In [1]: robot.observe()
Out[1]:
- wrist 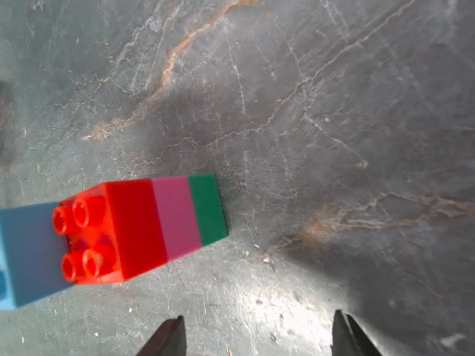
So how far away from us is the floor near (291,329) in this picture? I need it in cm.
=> 11.7
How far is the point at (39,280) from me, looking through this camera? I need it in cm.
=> 9.7
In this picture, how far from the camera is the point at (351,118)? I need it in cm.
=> 9.8
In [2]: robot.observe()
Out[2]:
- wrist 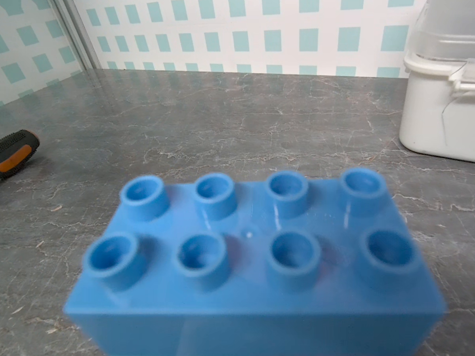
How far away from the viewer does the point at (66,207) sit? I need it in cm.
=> 24.4
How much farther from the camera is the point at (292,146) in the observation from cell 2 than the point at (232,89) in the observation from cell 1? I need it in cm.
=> 13.2
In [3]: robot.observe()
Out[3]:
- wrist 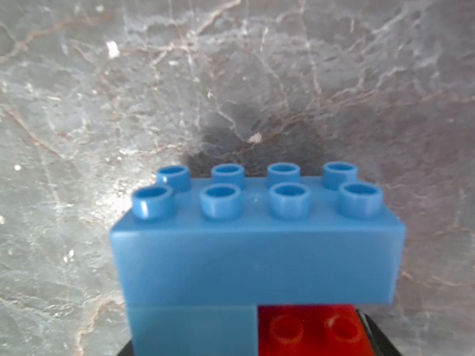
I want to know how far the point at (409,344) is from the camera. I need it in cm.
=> 9.8
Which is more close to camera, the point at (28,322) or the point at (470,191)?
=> point at (470,191)
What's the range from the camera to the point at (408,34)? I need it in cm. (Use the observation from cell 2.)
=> 34.7
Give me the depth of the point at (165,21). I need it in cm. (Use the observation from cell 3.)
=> 8.4
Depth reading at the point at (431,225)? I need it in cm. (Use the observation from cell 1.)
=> 8.5
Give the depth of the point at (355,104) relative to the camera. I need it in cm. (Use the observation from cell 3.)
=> 8.0
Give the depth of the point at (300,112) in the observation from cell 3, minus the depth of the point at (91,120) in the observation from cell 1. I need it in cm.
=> -11.6
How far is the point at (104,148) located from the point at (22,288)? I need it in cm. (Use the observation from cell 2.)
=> 17.0
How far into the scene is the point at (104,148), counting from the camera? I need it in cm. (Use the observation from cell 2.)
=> 31.9
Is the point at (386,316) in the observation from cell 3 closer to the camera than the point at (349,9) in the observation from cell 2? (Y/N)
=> Y.
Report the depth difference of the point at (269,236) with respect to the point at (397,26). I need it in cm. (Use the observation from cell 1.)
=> 3.2
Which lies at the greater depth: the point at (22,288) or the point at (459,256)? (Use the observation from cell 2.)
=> point at (22,288)
